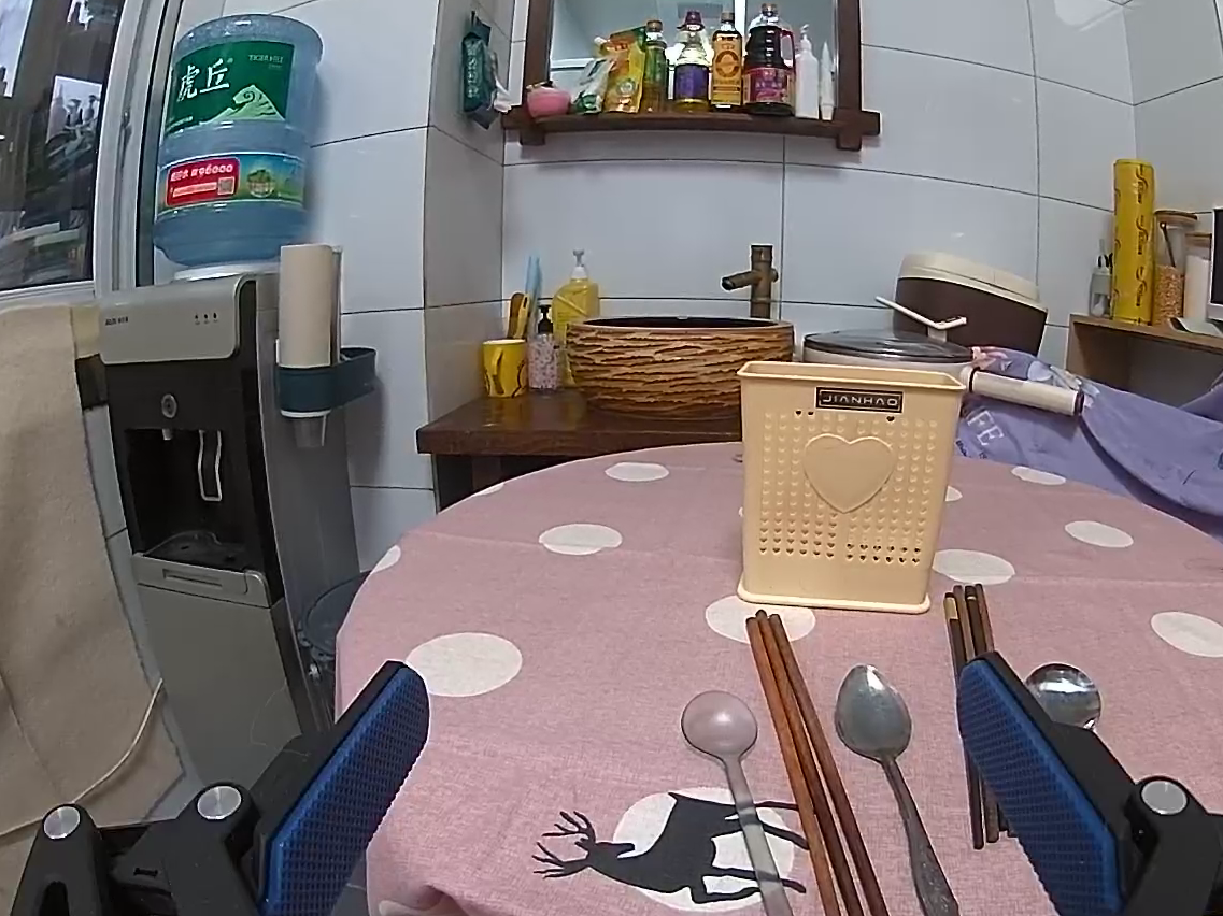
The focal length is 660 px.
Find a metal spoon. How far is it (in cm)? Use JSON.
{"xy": [871, 717], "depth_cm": 29.5}
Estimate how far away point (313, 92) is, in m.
0.80
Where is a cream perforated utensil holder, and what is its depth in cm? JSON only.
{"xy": [848, 451], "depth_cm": 40.2}
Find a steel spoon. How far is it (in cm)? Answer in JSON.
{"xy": [1069, 698], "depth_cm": 28.6}
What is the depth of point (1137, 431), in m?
0.85
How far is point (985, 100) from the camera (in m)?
1.21
